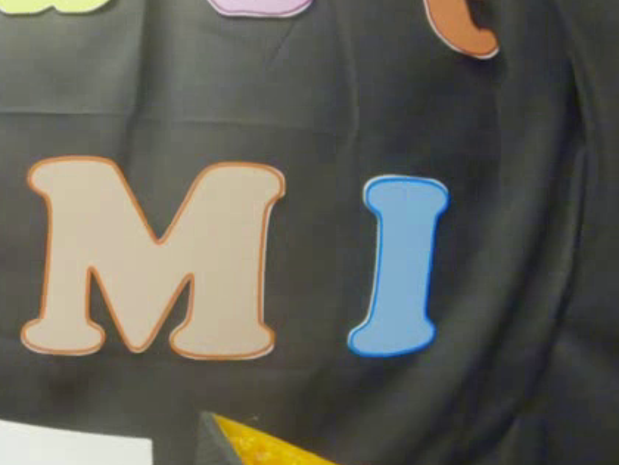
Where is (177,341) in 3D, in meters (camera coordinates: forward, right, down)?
(0.623, -0.174, 0.172)

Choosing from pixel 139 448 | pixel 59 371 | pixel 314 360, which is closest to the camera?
pixel 139 448

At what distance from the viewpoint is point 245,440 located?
0.14m

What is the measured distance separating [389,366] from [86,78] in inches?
26.86

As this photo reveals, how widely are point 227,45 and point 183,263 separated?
37.9cm

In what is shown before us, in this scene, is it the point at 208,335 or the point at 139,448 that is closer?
the point at 139,448

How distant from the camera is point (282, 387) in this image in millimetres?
673

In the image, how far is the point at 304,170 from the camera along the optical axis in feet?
2.26

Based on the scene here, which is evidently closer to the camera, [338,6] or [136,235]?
[136,235]

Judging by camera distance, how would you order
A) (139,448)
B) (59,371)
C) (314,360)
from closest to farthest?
(139,448)
(59,371)
(314,360)

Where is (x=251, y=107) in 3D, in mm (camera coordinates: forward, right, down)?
(673, -76, -205)

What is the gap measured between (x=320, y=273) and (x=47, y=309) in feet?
1.29

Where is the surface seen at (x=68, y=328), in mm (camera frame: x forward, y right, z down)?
(579, -322, 156)

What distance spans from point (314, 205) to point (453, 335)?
0.34 m

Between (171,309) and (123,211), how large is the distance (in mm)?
168

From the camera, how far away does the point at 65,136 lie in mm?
594

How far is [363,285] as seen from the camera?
71.1cm

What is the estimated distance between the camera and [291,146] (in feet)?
2.25

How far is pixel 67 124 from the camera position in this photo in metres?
0.60

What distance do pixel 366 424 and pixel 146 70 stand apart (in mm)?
709

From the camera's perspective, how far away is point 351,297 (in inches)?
27.77

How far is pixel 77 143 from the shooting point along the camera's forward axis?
0.60 meters
